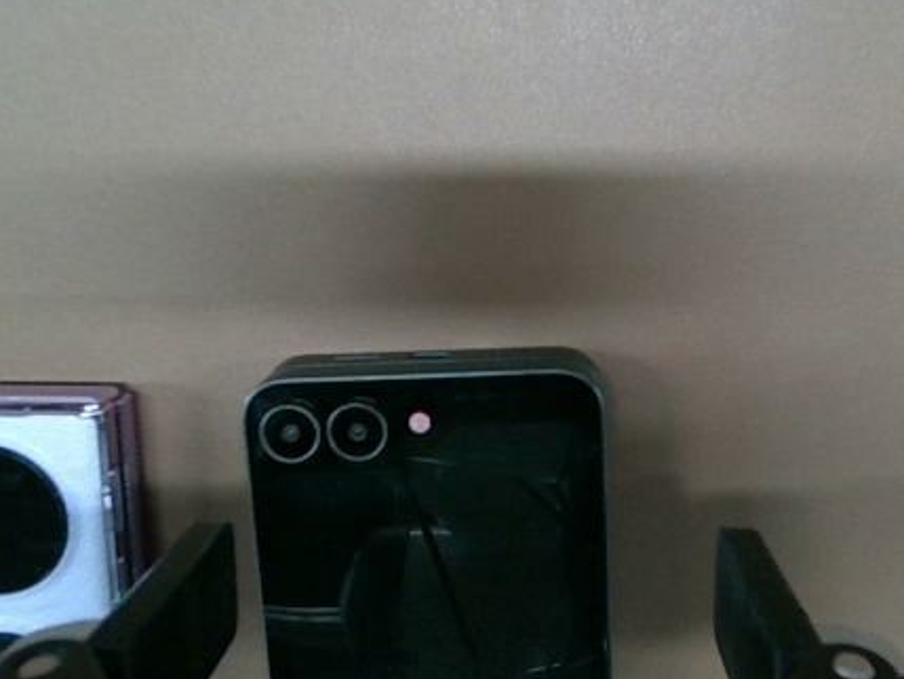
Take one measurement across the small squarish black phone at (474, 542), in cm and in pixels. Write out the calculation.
Physical size ~ 6.7 cm
Edges: (259, 549), (606, 539)
Size in pixels = sqrt((606 - 259)**2 + (549 - 539)**2) = 347 px
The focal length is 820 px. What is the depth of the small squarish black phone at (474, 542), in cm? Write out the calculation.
Depth = focal length * physical size / size in pixels = 820 * 6.7 / 347 = 15.8 cm
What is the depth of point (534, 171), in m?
0.164
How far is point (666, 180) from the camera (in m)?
0.164
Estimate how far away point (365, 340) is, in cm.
16.9
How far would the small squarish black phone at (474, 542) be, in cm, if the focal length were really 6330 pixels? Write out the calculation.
Depth = focal length * physical size / size in pixels = 6330 * 6.7 / 347 = 122.2 cm
